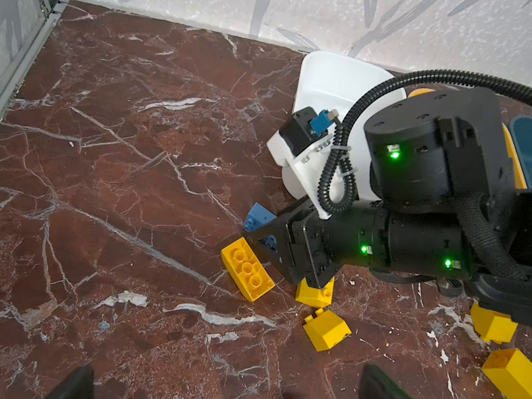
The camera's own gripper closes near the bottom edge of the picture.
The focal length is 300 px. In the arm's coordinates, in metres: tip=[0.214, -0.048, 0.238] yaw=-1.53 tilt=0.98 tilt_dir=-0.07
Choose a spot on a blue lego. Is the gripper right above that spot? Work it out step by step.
Blue lego: pixel (255, 214)
Spot straight below the gripper: (185, 390)
Error right in the image ≈ 0.074 m
Error up in the image ≈ 0.176 m
Image right, in the arm's axes = (cos(yaw), sin(yaw)) = (cos(-1.53), sin(-1.53)) = (0.041, -0.999)
Image up, in the arm's axes = (-sin(yaw), cos(yaw)) = (0.999, 0.041)
Move = error right · image right + error up · image up = 0.074 · (0.041, -0.999) + 0.176 · (0.999, 0.041) = (0.179, -0.067) m
Target = tip + move = (0.214, -0.048) + (0.179, -0.067) = (0.393, -0.115) m
Length of the move = √(0.179² + (-0.067)²) = 0.191 m
Lined up (within 0.02 m)? 0.191 ≥ 0.02, so no
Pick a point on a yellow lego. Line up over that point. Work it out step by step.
Yellow lego: pixel (510, 372)
Spot straight below the gripper: (185, 390)
Error right in the image ≈ 0.348 m
Error up in the image ≈ 0.013 m
Image right, in the arm's axes = (cos(yaw), sin(yaw)) = (cos(-1.53), sin(-1.53)) = (0.041, -0.999)
Image up, in the arm's axes = (-sin(yaw), cos(yaw)) = (0.999, 0.041)
Move = error right · image right + error up · image up = 0.348 · (0.041, -0.999) + 0.013 · (0.999, 0.041) = (0.027, -0.347) m
Target = tip + move = (0.214, -0.048) + (0.027, -0.347) = (0.241, -0.395) m
Length of the move = √(0.027² + (-0.347)²) = 0.348 m
Lined up to begin with (within 0.02 m)? 0.348 ≥ 0.02, so no
